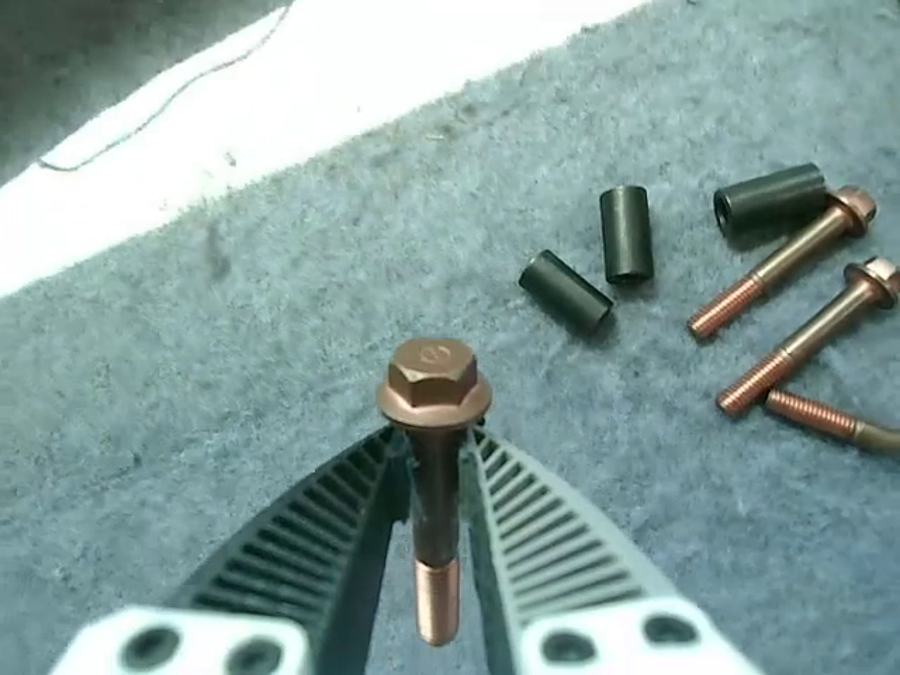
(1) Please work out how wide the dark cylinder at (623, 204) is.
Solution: The dark cylinder at (623, 204): about 17 millimetres.
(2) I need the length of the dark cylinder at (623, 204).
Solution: Roughly 36 millimetres at its longest.
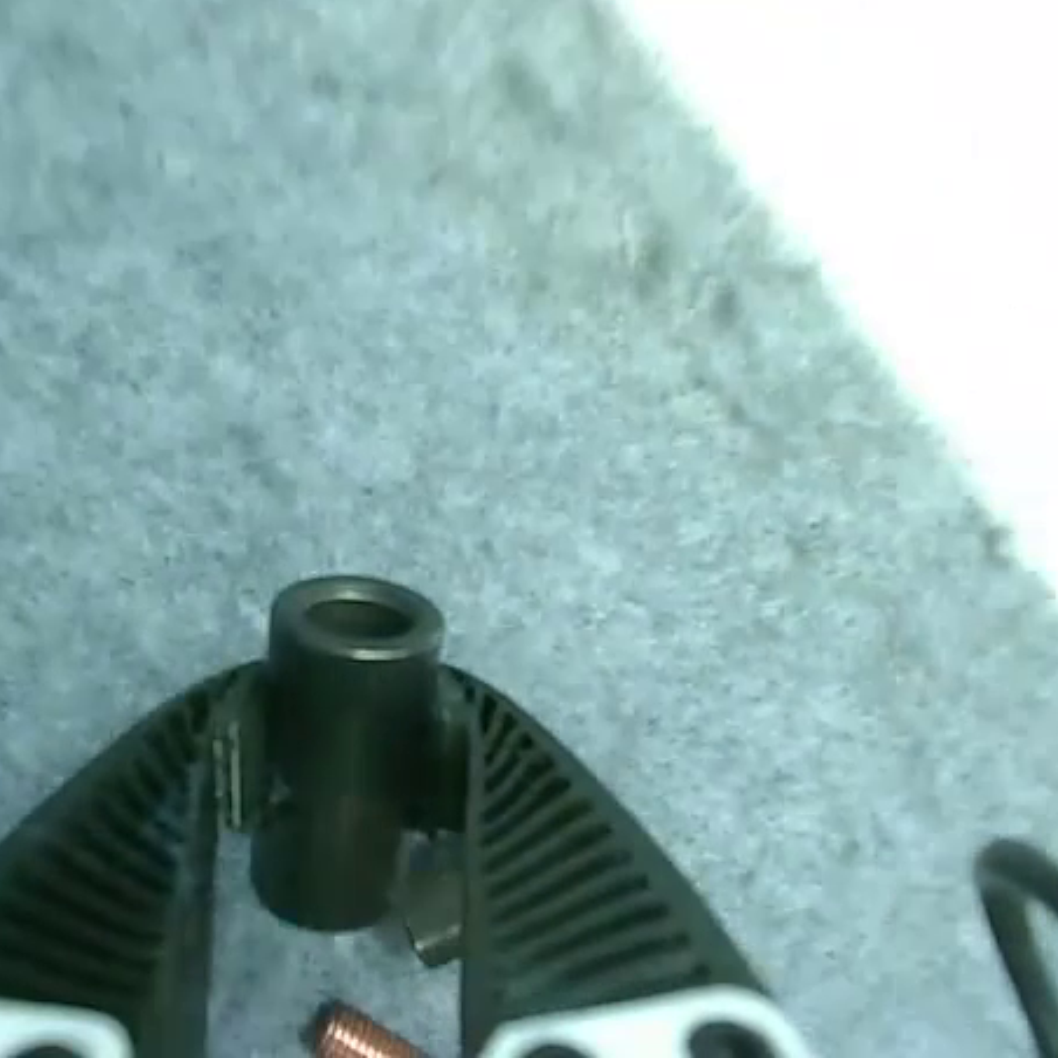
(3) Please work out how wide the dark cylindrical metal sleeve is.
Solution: The dark cylindrical metal sleeve: about 18 millimetres.
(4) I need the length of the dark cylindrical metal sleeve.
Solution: Roughly 41 millimetres at its longest.
